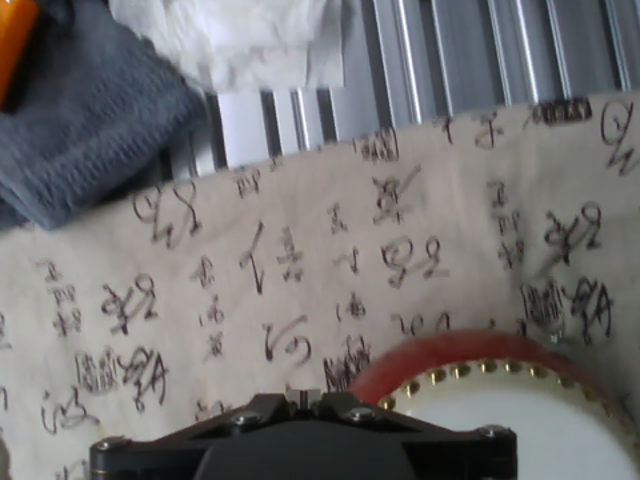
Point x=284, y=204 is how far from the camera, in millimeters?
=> 402 mm
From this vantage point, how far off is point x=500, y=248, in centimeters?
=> 39.5 cm
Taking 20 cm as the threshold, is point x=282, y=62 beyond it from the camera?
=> yep
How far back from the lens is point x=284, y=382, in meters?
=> 0.401 m
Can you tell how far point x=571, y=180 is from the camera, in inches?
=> 15.6 in
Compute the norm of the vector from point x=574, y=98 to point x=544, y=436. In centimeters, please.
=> 22.4 cm
